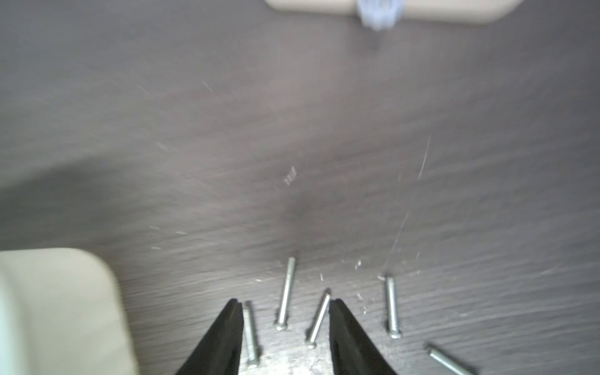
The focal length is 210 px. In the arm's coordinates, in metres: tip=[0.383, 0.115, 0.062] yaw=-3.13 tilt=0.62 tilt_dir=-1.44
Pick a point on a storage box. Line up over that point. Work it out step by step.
Storage box: pixel (49, 308)
Going straight down, the gripper lands at: (299, 278)
Gap right in the image ≈ -0.183 m
Gap up in the image ≈ -0.025 m
Image right, in the arm's axes = (cos(yaw), sin(yaw)) = (cos(-3.13), sin(-3.13)) = (-1.000, -0.012)
Image up, in the arm's axes = (-sin(yaw), cos(yaw)) = (0.012, -1.000)
Move = gap right * image right + gap up * image up = -0.183 * (-1.000, -0.012) + (-0.025) * (0.012, -1.000) = (0.183, 0.027) m
Goal = tip + move = (0.383, 0.115) + (0.183, 0.027) = (0.566, 0.142) m
Length of the move = sqrt(0.183^2 + 0.027^2) = 0.185 m
Already lined up (within 0.02 m)? 0.185 >= 0.02, so no
